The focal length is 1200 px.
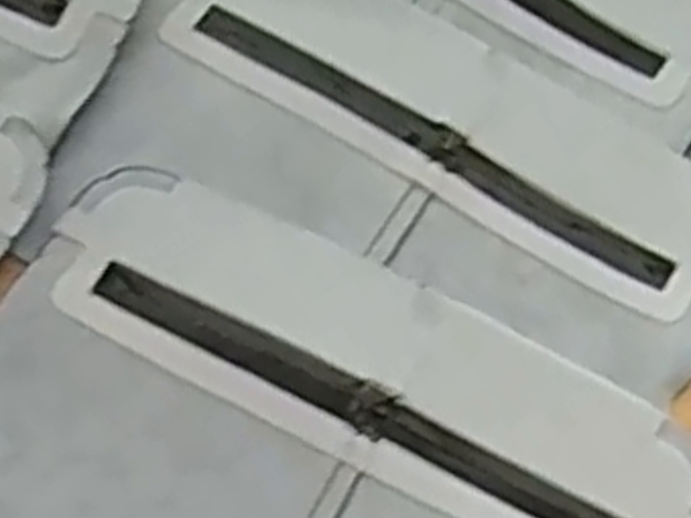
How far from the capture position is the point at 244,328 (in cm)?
32.4

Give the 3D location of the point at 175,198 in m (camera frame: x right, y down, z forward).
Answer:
(-0.047, -0.017, 0.339)

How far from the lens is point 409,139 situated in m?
0.353

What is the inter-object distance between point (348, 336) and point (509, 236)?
0.193ft

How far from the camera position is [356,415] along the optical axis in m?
0.315

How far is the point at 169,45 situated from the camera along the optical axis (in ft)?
1.182

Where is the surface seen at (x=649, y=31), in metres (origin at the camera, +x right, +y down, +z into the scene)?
(0.093, -0.069, 0.372)

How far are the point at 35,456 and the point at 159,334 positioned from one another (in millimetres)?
46

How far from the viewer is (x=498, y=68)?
0.364 metres

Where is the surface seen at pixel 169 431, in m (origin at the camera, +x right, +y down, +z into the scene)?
(-0.046, 0.046, 0.315)

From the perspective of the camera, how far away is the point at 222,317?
0.326 meters

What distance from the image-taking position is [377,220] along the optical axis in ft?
1.117

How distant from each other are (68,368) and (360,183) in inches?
3.78

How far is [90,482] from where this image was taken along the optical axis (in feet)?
1.010

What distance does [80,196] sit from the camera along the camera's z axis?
33.9cm
